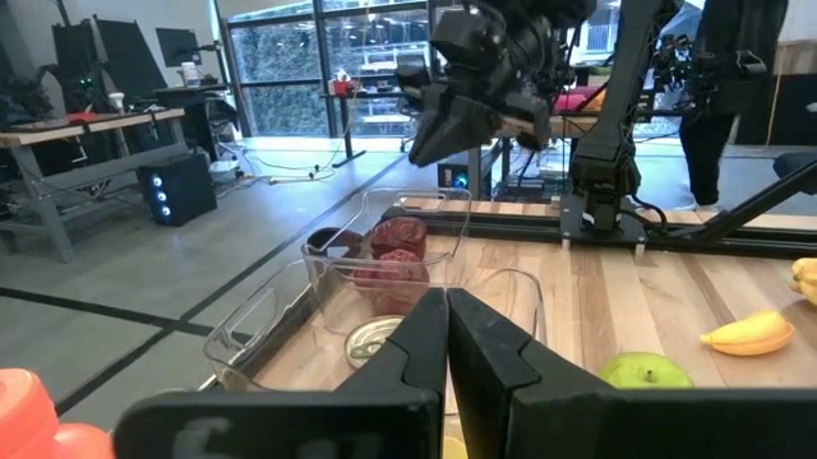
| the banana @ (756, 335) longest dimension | 7.4 cm |
